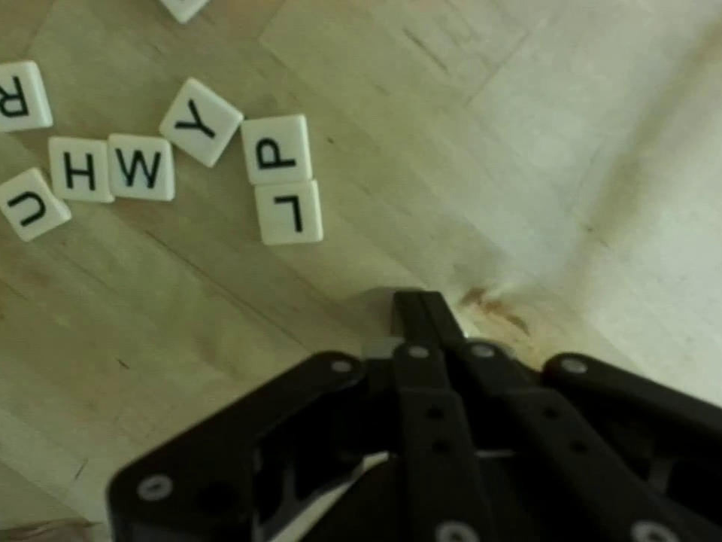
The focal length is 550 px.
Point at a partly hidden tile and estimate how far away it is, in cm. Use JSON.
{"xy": [35, 211], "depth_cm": 17.4}
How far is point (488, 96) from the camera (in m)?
0.15
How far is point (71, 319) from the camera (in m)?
0.19
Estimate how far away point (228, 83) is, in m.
0.16
